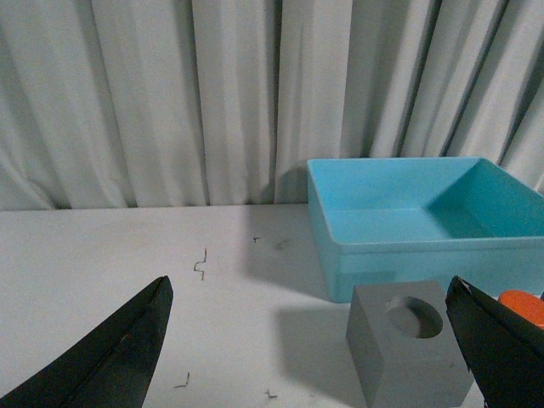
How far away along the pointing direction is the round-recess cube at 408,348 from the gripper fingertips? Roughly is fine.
4 in
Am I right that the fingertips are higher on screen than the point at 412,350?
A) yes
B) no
A
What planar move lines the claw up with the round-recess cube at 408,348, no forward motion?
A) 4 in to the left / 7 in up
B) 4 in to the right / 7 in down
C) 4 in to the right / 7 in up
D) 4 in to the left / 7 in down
B
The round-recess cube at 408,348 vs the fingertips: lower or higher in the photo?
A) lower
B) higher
A
